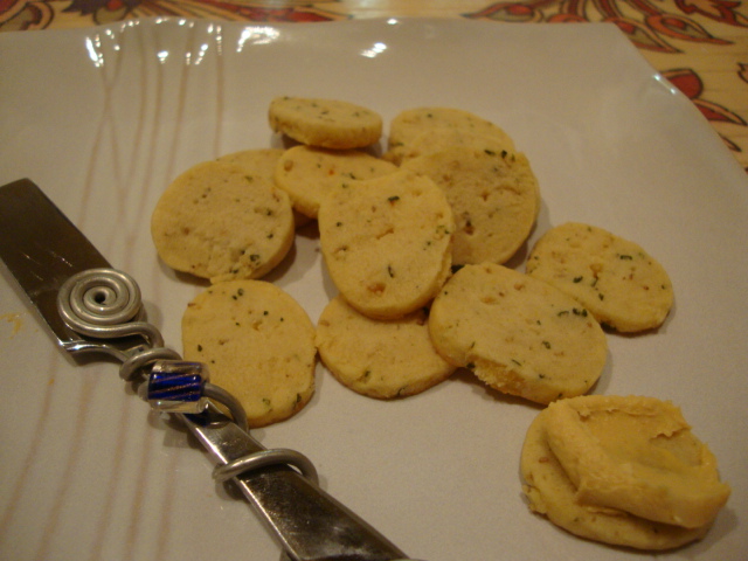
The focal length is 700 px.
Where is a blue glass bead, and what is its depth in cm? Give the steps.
Location: (177, 386)
Edge pixels: (147, 387), (203, 386)
Span in pixels = sqrt((203 - 147)^2 + (387 - 386)^2) = 56 px
Real span ≈ 1.3 cm
Distance = focal length * real span / span in pixels = 700 * 1.3 / 56 = 16.2 cm
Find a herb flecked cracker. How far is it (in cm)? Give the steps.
Location: (518, 333)
Edge pixels: (436, 298), (600, 371)
Span in pixels = sqrt((600 - 436)^2 + (371 - 298)^2) = 180 px
Real span ≈ 4.7 cm
Distance = focal length * real span / span in pixels = 700 * 4.7 / 180 = 18.3 cm
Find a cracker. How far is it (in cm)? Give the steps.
Location: (583, 517)
Edge pixels: (520, 461), (674, 547)
Span in pixels = sqrt((674 - 520)^2 + (547 - 461)^2) = 176 px
Real span ≈ 4.0 cm
Distance = focal length * real span / span in pixels = 700 * 4.0 / 176 = 15.9 cm
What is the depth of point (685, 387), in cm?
18.9
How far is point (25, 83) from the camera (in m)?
0.25
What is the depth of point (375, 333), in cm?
19.1
